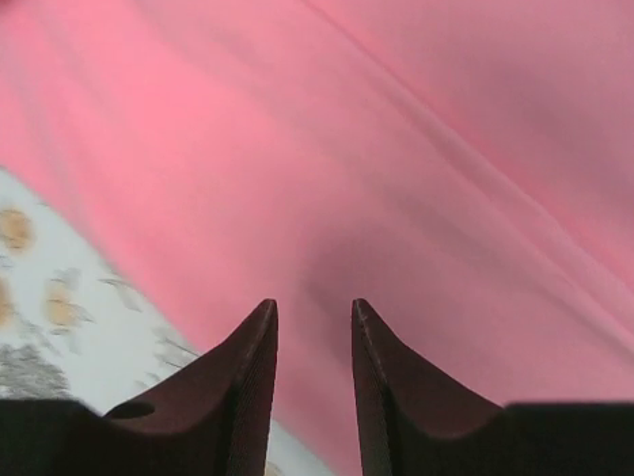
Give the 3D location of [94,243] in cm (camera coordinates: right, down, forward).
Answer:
(-8.4, 0.2, 20.2)

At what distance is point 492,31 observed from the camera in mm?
139

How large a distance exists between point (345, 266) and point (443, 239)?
1.25 inches

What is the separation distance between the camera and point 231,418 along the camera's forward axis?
7.4 centimetres

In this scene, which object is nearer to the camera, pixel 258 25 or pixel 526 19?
pixel 526 19

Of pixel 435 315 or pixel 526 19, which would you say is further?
pixel 435 315

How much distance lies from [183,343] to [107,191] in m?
0.06

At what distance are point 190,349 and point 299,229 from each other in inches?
2.56

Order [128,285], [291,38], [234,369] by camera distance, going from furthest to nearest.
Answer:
[128,285]
[291,38]
[234,369]

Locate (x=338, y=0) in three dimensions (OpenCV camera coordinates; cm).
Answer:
(0.6, -6.7, 15.1)

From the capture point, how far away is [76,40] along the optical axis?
0.597 feet

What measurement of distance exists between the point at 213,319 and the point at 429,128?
99 millimetres

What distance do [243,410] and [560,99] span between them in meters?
0.11

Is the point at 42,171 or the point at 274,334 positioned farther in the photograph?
the point at 42,171

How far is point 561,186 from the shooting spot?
0.14 metres

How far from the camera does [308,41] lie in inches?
6.16

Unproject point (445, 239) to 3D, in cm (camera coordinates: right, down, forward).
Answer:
(3.8, 0.0, 15.5)

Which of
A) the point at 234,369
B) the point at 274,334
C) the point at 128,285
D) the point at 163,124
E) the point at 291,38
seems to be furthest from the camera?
the point at 128,285

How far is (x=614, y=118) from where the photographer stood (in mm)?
134

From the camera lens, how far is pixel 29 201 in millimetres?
209

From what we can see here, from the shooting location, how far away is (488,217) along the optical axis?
150 millimetres

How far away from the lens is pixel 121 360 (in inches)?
8.24

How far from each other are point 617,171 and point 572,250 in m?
0.02
